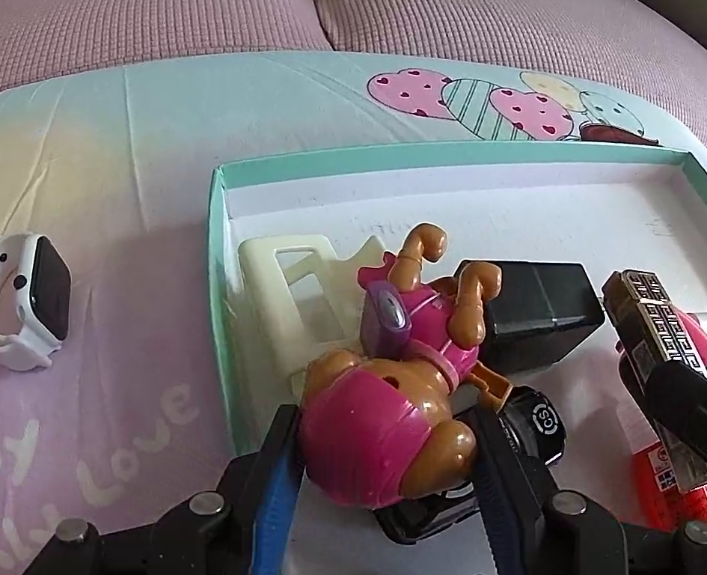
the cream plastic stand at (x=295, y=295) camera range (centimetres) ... 14.9
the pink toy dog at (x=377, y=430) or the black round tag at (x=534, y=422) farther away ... black round tag
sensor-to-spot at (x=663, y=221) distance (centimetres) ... 23.4
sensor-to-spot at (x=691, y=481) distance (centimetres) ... 10.1
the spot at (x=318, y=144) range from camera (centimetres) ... 23.1
